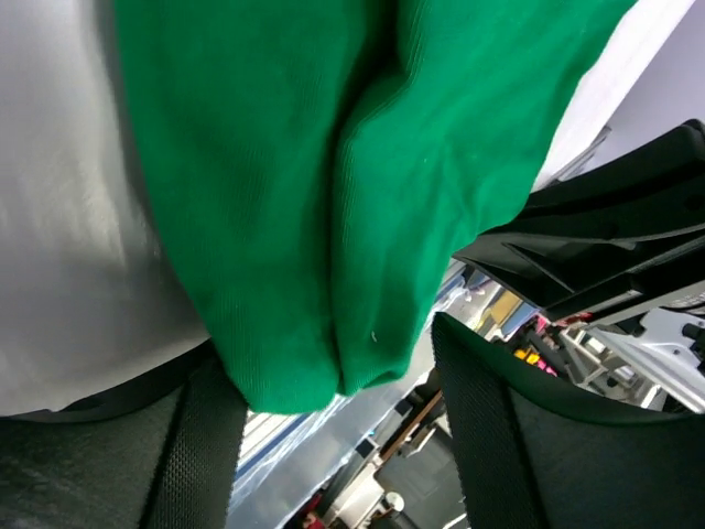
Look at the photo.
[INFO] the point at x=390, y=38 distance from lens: 9 cm
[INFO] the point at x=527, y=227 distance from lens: 21 cm
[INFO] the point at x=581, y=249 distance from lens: 22 cm
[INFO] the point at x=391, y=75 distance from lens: 9 cm
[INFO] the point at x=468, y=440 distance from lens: 11 cm
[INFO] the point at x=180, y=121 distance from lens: 8 cm
